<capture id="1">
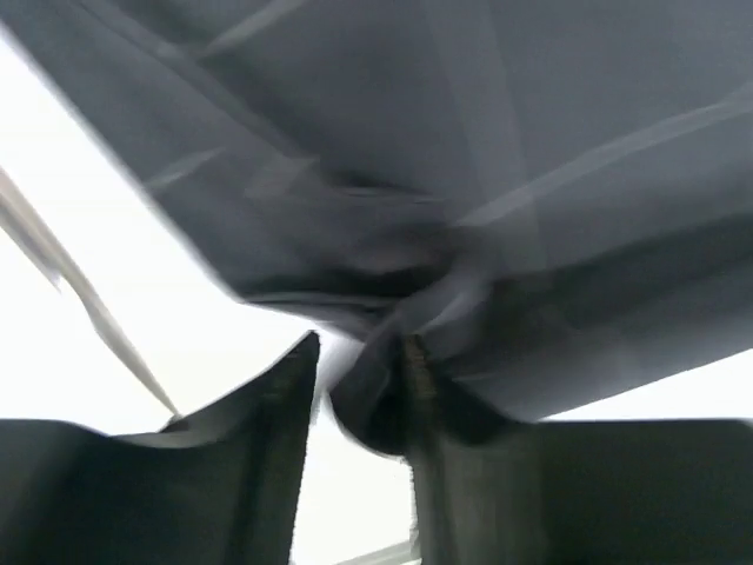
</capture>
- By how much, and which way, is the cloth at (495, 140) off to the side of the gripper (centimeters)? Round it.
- right by 5 centimetres
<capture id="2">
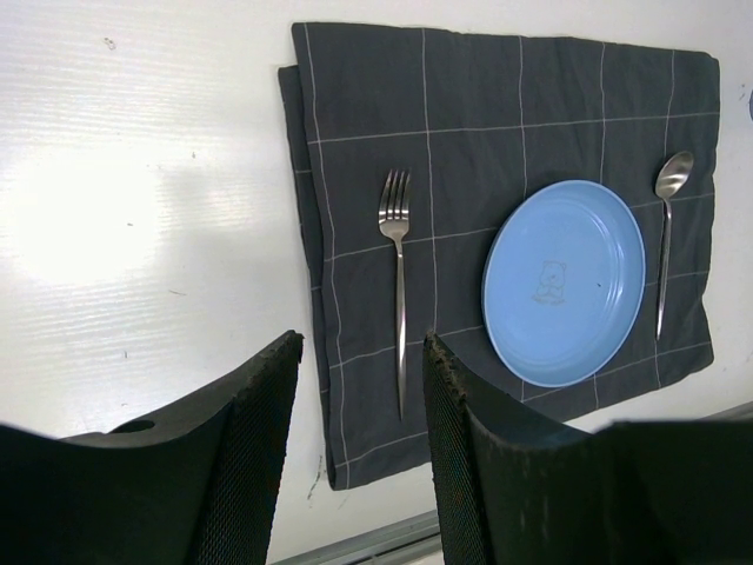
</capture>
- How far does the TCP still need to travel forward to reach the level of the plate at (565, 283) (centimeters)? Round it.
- approx. 22 centimetres
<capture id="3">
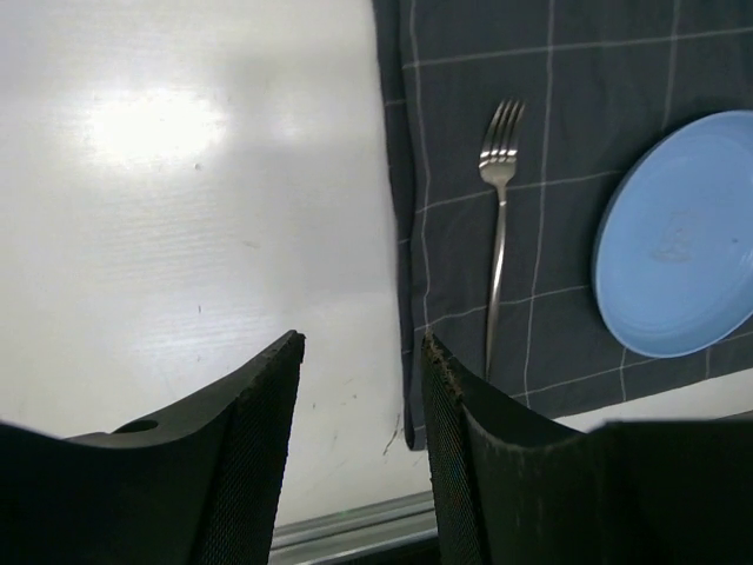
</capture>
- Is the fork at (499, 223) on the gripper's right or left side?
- right
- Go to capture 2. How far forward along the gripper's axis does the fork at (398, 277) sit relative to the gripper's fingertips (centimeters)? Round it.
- approx. 17 centimetres
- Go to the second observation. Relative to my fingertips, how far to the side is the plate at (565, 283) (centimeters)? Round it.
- right by 20 centimetres
